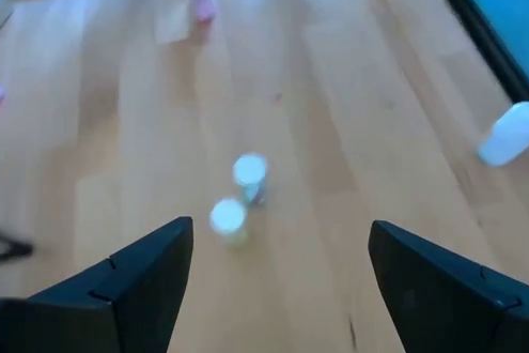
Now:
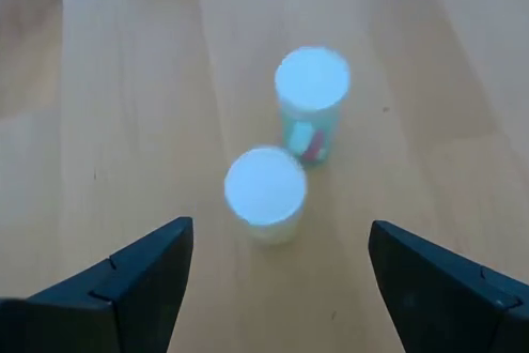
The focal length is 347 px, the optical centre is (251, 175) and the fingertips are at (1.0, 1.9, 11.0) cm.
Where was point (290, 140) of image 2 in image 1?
[245, 194]
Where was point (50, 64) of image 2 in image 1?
[113, 144]
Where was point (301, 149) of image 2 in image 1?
[251, 198]
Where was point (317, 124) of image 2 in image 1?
[258, 186]
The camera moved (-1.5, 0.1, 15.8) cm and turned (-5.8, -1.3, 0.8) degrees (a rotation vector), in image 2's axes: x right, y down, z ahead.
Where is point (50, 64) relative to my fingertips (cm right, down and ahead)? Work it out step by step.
In image 1: (113, 144)
Lens distortion: small
Without the rotation = (113, 144) rotated by (5.8, 1.3, -0.8) degrees = (120, 110)
Shift in x = 120 - 50 = 70 px
Pixels from centre = 120 - 251 = -131 px
Depth = (focal length · move right - pixels from centre · move ahead) / shift = (347 · (-1.5) - (-131) · 15.8) / 70 = (-520.5 - (-2069.8)) / 70 = 1549.3 / 70 = 22.1 cm
Right of the camera = (x - centre x) · depth / focal length = (50 - 251) · 22.1 / 347 = -12.8 cm
Down from the camera = (y - centre y) · depth / focal length = (64 - 175) · 22.1 / 347 = -7.1 cm
From the fingertips = (right, down, depth) - fingertips = (-12.8, -7.1, 22.1) - (1.0, 1.9, 11.0) = (-13.8, -9.0, 11.1) cm
Between the fingers? no
